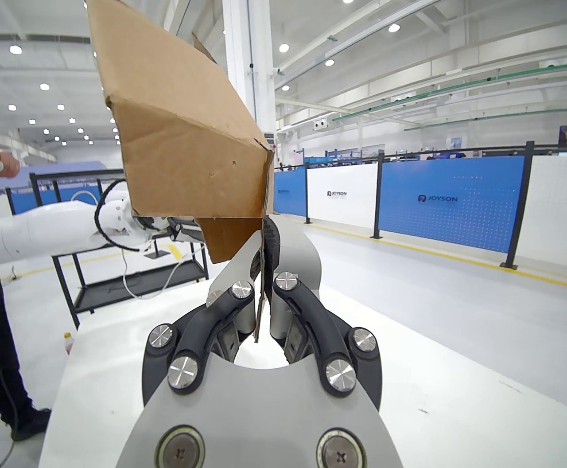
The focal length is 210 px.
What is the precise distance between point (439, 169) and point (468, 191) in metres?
0.386

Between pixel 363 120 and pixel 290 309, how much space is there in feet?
19.026

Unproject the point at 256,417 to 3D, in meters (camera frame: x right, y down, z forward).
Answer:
(-0.005, 0.047, 0.050)

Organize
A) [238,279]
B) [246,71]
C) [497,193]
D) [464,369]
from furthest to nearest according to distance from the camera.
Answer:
[246,71] → [497,193] → [464,369] → [238,279]

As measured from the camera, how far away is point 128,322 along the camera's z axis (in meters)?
0.460

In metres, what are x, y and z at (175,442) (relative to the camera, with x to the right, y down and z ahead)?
(-0.023, 0.048, 0.044)

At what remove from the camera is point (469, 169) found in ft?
6.945

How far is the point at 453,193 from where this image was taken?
228.7 centimetres

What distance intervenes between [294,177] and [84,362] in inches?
153.58

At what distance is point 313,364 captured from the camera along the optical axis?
0.206ft

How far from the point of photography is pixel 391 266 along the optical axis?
2.253 meters

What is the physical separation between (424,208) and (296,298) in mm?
3079

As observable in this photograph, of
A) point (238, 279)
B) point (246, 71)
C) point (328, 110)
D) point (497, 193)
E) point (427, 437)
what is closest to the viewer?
point (238, 279)

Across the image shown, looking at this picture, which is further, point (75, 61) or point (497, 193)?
point (75, 61)

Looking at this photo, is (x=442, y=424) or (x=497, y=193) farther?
(x=497, y=193)

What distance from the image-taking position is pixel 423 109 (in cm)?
415.8

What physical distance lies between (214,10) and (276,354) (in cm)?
449.5

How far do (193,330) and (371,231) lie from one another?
11.851ft

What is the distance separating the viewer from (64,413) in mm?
263

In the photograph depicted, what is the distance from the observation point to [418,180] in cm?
255.0

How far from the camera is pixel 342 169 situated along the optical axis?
338.8cm

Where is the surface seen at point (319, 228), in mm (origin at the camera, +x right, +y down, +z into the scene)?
(732, 22, 3760)

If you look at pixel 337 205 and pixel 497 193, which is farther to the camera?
pixel 337 205
